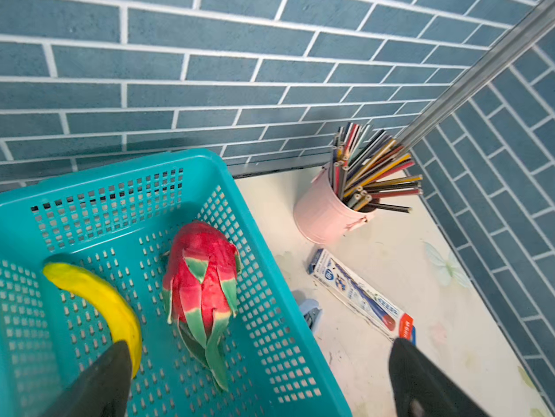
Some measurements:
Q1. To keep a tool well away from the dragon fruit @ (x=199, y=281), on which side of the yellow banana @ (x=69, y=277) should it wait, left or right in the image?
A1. Left.

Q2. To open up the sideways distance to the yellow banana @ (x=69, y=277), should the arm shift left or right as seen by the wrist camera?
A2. Right.

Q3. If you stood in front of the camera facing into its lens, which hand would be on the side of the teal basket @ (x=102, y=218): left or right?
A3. Right.

